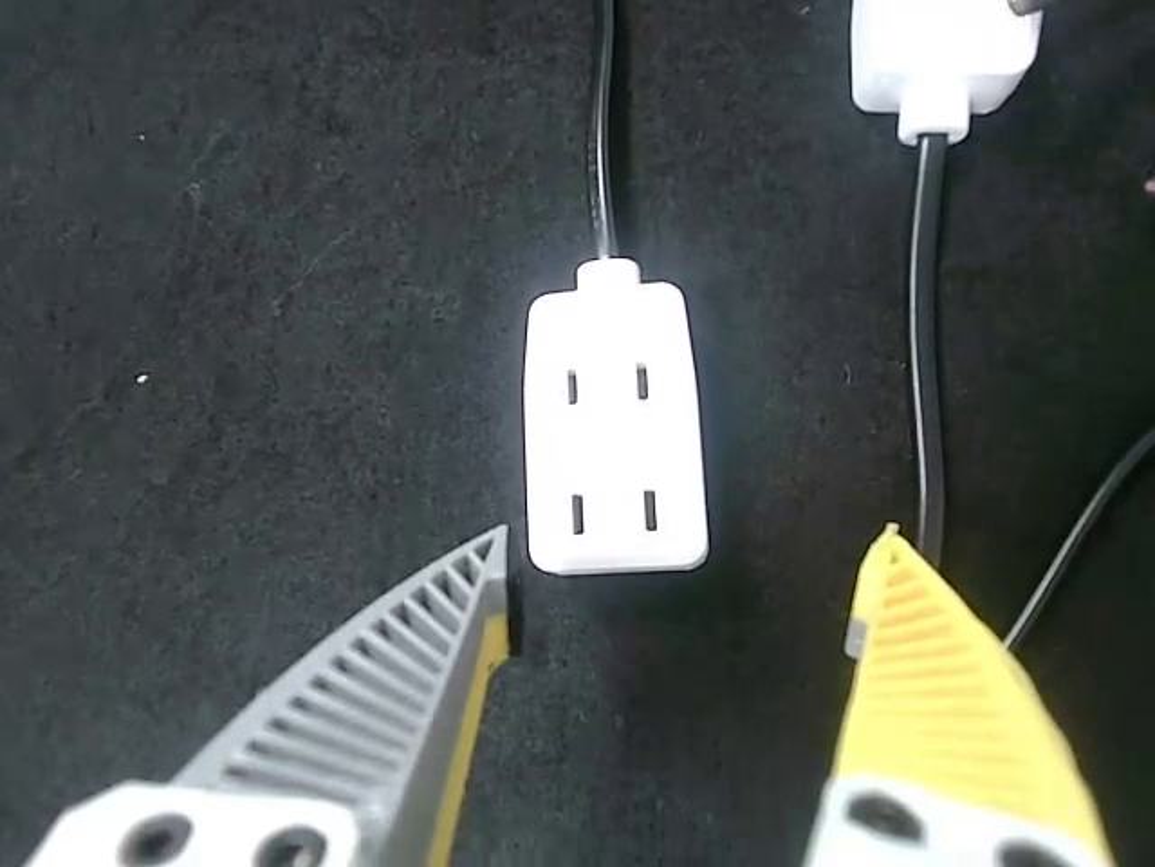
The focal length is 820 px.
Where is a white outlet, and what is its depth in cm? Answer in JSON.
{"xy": [616, 486], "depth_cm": 13.3}
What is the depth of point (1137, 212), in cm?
14.7
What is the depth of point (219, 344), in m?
0.166
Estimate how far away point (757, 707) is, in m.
0.142
